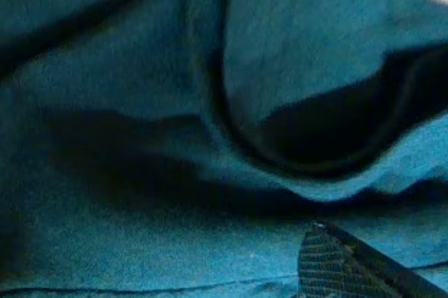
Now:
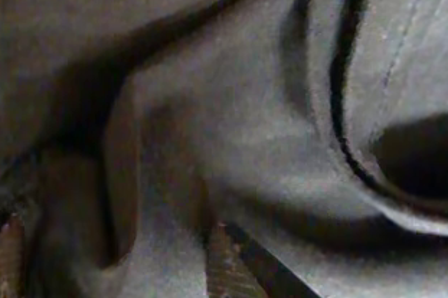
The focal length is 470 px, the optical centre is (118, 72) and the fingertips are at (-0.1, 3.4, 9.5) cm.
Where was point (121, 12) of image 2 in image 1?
[27, 11]
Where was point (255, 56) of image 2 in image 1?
[152, 45]
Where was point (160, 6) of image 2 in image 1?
[61, 6]
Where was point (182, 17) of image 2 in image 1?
[82, 14]
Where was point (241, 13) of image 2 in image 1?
[134, 10]
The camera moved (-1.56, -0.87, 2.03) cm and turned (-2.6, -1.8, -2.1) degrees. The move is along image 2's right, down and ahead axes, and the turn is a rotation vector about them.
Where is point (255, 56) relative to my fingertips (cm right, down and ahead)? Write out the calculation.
Same point in image 1: (152, 45)
Lens distortion: small
Corrected for the turn = (152, 45) rotated by (2.6, 1.8, 2.1) degrees = (168, 25)
Disparity in x = 168 - 255 = -87 px
Pixels from centre = 168 - 118 = 50 px
Depth = (focal length * move right - pixels from centre * move ahead) / disparity = (470 * (-1.56) - 50 * 2.03) / (-87) = (-733.2 - 101.5) / (-87) = -834.7 / (-87) = 9.6 cm
Right of the camera = (x - centre x) * depth / focal length = (255 - 118) * 9.6 / 470 = 2.8 cm
Down from the camera = (y - centre y) * depth / focal length = (56 - 72) * 9.6 / 470 = -0.3 cm
From the fingertips = (right, down, depth) - fingertips = (2.8, -0.3, 9.6) - (-0.1, 3.4, 9.5) = (2.9, -3.7, 0.1) cm
Between the fingers? no
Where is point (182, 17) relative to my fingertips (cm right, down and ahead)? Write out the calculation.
Same point in image 1: (82, 14)
Lens distortion: small
Corrected for the turn = (82, 14) rotated by (2.6, 1.8, 2.1) degrees = (99, -9)
Disparity in x = 99 - 182 = -83 px
Pixels from centre = 99 - 118 = -19 px
Depth = (focal length * move right - pixels from centre * move ahead) / disparity = (470 * (-1.56) - (-19) * 2.03) / (-83) = (-733.2 - (-38.57)) / (-83) = -694.63 / (-83) = 8.4 cm
Right of the camera = (x - centre x) * depth / focal length = (182 - 118) * 8.4 / 470 = 1.1 cm
Down from the camera = (y - centre y) * depth / focal length = (17 - 72) * 8.4 / 470 = -1.0 cm
From the fingertips = (right, down, depth) - fingertips = (1.1, -1.0, 8.4) - (-0.1, 3.4, 9.5) = (1.2, -4.4, -1.1) cm
Between the fingers? no
